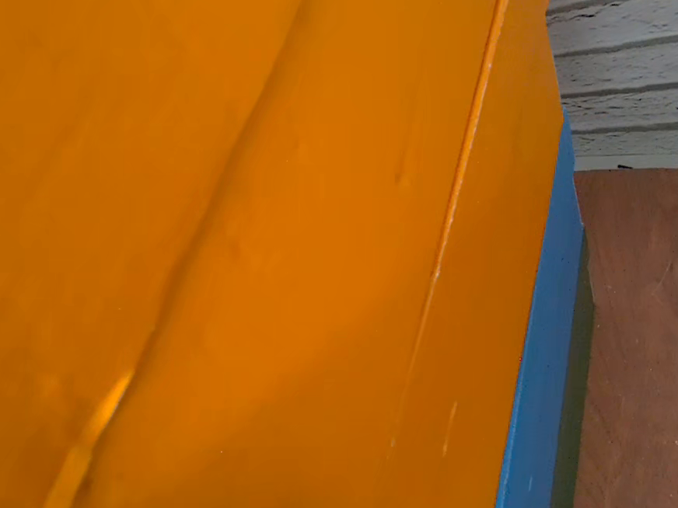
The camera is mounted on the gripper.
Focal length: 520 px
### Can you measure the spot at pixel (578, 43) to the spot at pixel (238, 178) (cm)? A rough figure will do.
52 cm

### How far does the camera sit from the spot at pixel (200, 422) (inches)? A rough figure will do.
3 in

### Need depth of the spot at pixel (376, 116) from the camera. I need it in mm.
127 mm

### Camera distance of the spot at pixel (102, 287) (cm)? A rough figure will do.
7 cm

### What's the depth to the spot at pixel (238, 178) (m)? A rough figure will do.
0.09 m

